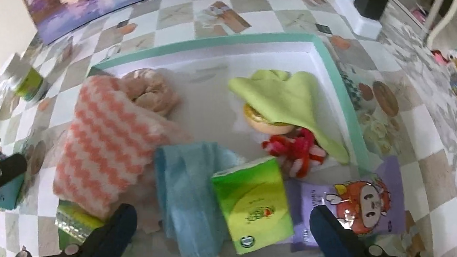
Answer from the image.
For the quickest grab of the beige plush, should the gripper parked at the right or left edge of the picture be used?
Left
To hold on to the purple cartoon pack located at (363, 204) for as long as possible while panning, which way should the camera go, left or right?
Right
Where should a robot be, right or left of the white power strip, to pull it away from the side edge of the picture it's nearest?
Left
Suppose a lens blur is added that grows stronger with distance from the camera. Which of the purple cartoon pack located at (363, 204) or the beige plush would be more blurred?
The beige plush
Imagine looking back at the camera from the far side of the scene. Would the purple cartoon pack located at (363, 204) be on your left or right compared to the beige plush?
Left
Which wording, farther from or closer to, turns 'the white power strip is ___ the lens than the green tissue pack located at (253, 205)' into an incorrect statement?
Closer to
